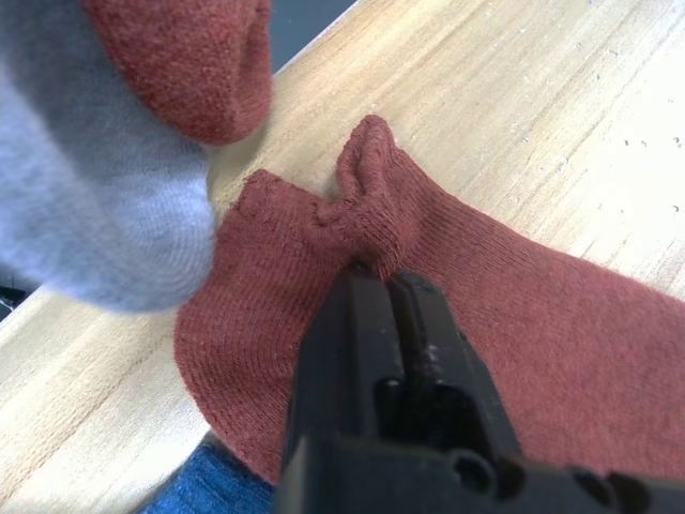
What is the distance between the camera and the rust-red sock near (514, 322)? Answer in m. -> About 0.11 meters.
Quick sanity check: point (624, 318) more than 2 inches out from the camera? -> Yes.
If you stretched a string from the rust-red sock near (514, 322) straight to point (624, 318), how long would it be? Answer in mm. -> About 32 millimeters.
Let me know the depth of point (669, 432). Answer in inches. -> About 4 inches.
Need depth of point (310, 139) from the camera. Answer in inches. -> About 5 inches.
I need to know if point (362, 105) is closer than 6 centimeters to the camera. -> No.
